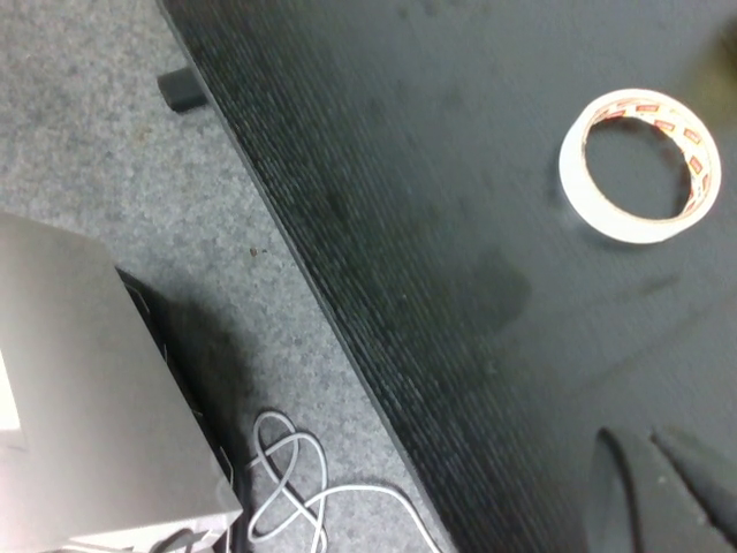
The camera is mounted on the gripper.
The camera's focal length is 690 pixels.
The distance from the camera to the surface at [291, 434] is 1049 mm.
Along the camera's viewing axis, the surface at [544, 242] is 428 mm out.
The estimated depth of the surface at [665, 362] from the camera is 418 mm.
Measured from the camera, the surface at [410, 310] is 403 mm away.
